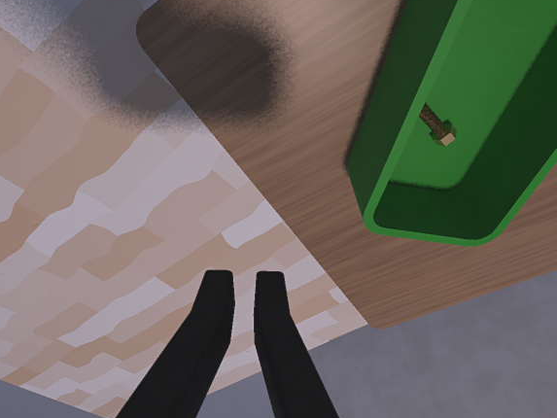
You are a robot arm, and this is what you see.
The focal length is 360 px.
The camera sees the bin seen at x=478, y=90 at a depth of 22.5 cm.
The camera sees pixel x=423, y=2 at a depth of 17.7 cm.
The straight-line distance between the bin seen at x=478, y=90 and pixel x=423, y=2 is 7.6 cm.
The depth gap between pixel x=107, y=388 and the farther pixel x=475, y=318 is 18.1 cm.
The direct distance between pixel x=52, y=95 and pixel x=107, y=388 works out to 38.4 cm.
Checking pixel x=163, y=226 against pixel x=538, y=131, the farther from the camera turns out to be pixel x=163, y=226.
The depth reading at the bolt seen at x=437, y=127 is 22.9 cm.
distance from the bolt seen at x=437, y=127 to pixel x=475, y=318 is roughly 53.4 cm
